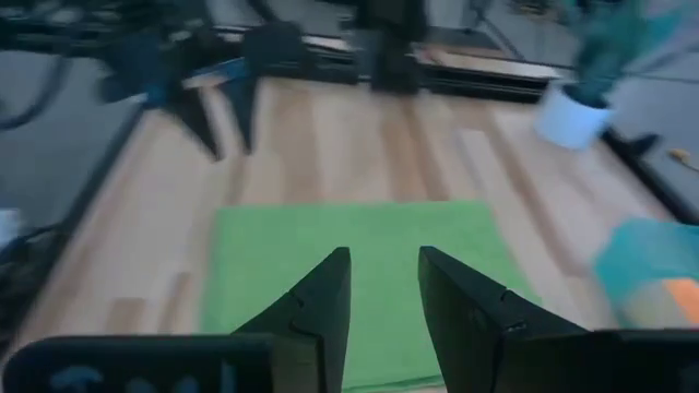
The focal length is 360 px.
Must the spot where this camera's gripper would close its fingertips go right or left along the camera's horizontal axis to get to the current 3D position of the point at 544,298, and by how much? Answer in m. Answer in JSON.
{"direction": "right", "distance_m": 0.188}

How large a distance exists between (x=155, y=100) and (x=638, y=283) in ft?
1.592

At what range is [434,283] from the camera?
8.9cm

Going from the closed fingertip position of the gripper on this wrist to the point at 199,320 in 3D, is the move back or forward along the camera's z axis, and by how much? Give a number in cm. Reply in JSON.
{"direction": "forward", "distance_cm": 17.6}

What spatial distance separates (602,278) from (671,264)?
0.091 m

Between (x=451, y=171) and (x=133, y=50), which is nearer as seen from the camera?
(x=133, y=50)

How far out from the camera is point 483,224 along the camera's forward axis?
419 mm

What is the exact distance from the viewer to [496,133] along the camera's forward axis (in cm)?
56.5

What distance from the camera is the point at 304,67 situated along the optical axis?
565 mm

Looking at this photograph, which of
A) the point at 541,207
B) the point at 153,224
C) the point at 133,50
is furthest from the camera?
the point at 541,207

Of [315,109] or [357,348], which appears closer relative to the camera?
[357,348]

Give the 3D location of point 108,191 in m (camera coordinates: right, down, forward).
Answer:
(-0.247, -0.007, 0.357)

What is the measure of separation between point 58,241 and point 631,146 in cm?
78.8

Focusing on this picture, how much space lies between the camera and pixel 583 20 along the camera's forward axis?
484 millimetres

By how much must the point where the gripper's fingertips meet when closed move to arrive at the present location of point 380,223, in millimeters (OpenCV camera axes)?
(23, 9, 281)

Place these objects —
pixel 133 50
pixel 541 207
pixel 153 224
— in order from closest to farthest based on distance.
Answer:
pixel 133 50 → pixel 153 224 → pixel 541 207

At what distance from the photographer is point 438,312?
0.087m

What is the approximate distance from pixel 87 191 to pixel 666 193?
74.2cm

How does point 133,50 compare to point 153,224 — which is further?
point 153,224

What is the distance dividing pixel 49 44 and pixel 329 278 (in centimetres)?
66.8

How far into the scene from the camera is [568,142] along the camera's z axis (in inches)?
22.28

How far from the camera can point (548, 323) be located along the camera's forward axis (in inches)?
2.38

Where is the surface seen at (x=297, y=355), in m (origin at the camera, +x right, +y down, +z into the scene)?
(-0.006, 0.018, 0.040)

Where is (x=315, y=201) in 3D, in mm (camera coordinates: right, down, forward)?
(-40, 4, 397)

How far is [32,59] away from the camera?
0.486 metres

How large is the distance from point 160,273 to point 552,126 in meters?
0.583

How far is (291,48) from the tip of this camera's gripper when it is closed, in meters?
0.224
